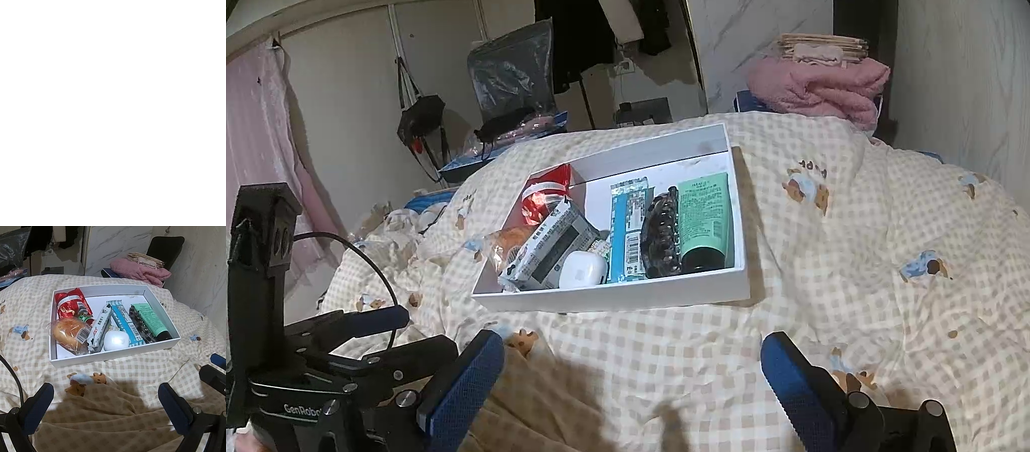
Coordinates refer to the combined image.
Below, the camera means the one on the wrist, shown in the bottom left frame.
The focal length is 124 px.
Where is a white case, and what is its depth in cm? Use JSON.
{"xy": [115, 340], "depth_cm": 22.9}
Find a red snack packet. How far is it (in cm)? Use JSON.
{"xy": [71, 304], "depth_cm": 24.6}
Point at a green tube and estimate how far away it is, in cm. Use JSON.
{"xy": [151, 319], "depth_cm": 27.1}
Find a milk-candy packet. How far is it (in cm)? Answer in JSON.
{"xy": [99, 329], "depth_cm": 20.5}
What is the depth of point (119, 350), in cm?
21.3
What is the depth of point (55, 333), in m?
0.21
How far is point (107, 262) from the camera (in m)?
1.13
